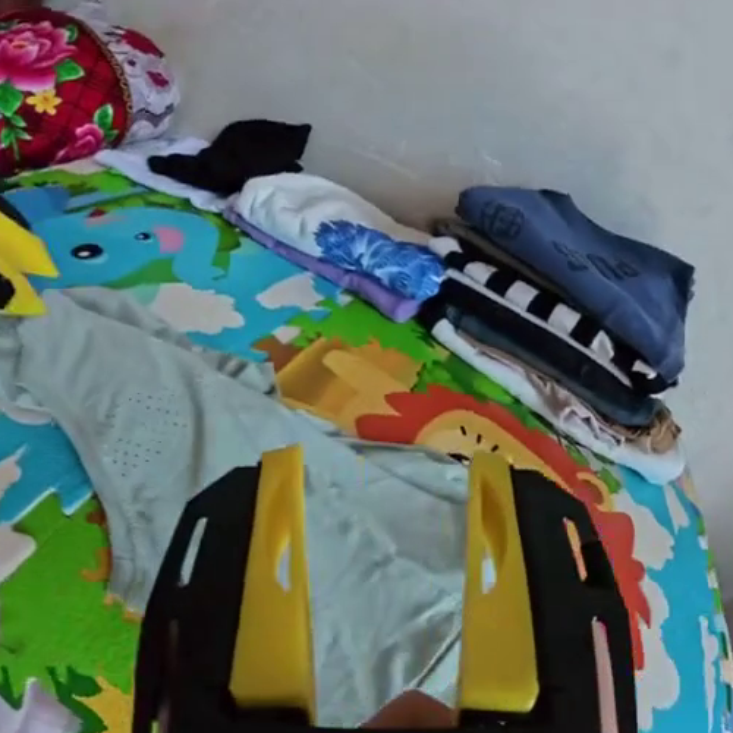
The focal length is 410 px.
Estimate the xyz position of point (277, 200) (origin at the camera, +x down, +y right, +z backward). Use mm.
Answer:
(-284, -149, -674)

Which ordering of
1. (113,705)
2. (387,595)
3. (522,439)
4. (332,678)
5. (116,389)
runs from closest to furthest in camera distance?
(113,705) → (332,678) → (387,595) → (116,389) → (522,439)

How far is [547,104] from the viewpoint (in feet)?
2.422

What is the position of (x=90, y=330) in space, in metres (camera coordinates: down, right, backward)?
(-0.052, -0.304, -0.405)

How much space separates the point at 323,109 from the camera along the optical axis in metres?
0.910

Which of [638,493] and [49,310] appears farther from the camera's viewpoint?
[638,493]

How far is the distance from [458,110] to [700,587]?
0.999 metres

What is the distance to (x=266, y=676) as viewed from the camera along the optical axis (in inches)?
2.06

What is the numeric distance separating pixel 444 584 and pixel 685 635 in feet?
1.196

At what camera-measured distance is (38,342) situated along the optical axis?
36.6cm

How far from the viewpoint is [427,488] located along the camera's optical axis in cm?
39.6

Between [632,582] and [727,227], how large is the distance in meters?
0.796

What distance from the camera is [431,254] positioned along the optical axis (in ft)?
2.096

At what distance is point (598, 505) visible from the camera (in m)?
0.488

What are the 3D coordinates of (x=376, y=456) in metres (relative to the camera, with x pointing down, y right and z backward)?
(0.089, 0.009, -0.405)

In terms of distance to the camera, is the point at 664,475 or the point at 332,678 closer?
the point at 332,678

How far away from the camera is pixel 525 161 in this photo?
81.2 centimetres

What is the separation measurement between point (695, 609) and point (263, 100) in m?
1.348

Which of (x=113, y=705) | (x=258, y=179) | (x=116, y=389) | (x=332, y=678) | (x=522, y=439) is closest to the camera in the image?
(x=113, y=705)

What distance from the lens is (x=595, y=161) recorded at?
2.467 ft

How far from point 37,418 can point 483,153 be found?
36.02 inches

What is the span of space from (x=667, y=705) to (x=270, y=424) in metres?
0.521

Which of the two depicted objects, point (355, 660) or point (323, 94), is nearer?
point (355, 660)
